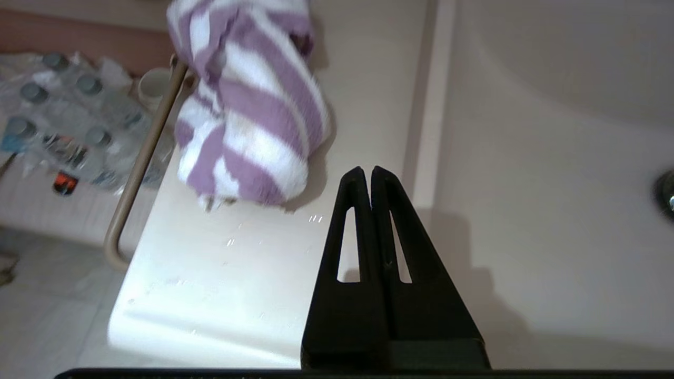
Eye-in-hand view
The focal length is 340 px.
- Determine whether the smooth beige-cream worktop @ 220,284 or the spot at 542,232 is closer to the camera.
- the smooth beige-cream worktop @ 220,284
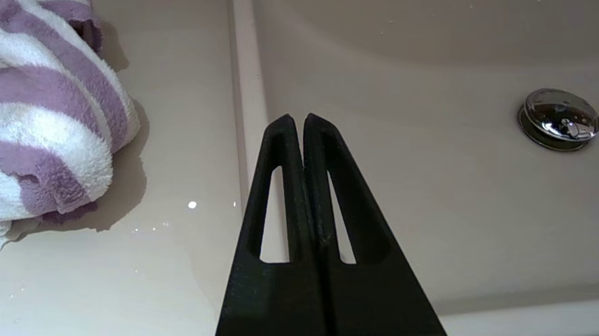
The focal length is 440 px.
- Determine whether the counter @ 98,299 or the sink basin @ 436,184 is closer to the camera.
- the counter
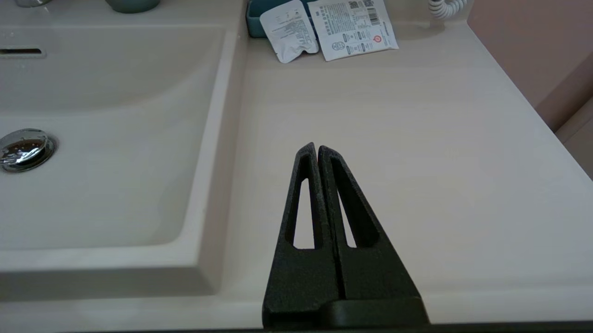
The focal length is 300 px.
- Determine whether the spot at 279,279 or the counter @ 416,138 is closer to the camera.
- the spot at 279,279
